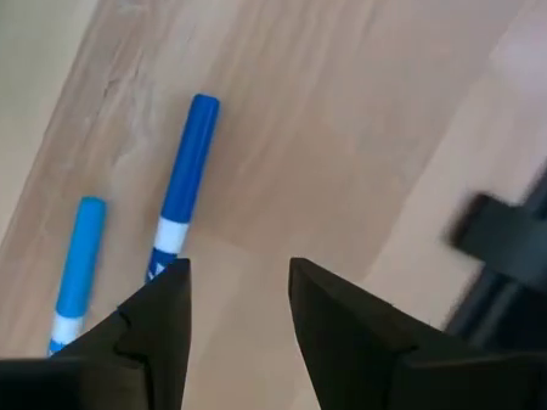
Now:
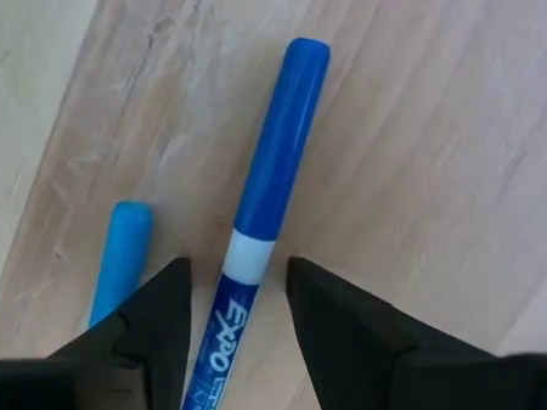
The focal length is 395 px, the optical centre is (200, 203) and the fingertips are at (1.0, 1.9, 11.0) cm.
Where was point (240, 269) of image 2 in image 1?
[166, 243]
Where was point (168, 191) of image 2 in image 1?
[118, 189]
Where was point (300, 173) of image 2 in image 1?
[206, 177]
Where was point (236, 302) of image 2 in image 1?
[160, 265]
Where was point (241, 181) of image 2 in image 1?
[165, 185]
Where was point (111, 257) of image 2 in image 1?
[77, 236]
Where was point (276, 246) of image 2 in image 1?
[190, 227]
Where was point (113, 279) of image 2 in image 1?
[79, 253]
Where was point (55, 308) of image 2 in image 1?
[36, 274]
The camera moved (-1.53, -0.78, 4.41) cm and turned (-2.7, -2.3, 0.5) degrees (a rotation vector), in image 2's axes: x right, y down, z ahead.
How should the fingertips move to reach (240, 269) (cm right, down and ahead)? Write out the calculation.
Same point in image 1: (166, 243)
Lens distortion: small
With the camera's turn undone = (166, 243) rotated by (2.7, 2.3, -0.5) degrees = (182, 224)
Parallax in x = 182 − 240 = -58 px
Pixels from centre = 182 − 200 = -18 px
Depth = (focal length × move right − pixels from centre × move ahead) ÷ parallax = (395 × (-1.53) − (-18) × 4.41) ÷ (-58) = (-604.35 − (-79.38)) ÷ (-58) = -524.97 ÷ (-58) = 9.1 cm
Right of the camera = (x − centre x) × depth ÷ focal length = (240 − 200) × 9.1 ÷ 395 = 0.9 cm
Down from the camera = (y − centre y) × depth ÷ focal length = (269 − 203) × 9.1 ÷ 395 = 1.5 cm
From the fingertips = (right, down, depth) − fingertips = (0.9, 1.5, 9.1) − (1.0, 1.9, 11.0) = (-0.1, -0.4, -1.9) cm
Between the fingers? maybe
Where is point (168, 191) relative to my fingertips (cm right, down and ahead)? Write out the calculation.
Same point in image 1: (118, 189)
Lens distortion: small
With the camera's turn undone = (118, 189) rotated by (2.7, 2.3, -0.5) degrees = (134, 171)
Parallax in x = 134 − 168 = -34 px
Pixels from centre = 134 − 200 = -66 px
Depth = (focal length × move right − pixels from centre × move ahead) ÷ parallax = (395 × (-1.53) − (-66) × 4.41) ÷ (-34) = (-604.35 − (-291.06)) ÷ (-34) = -313.29 ÷ (-34) = 9.2 cm
Right of the camera = (x − centre x) × depth ÷ focal length = (168 − 200) × 9.2 ÷ 395 = -0.7 cm
Down from the camera = (y − centre y) × depth ÷ focal length = (191 − 203) × 9.2 ÷ 395 = -0.3 cm
From the fingertips = (right, down, depth) − fingertips = (-0.7, -0.3, 9.2) − (1.0, 1.9, 11.0) = (-1.7, -2.2, -1.8) cm
Between the fingers? no
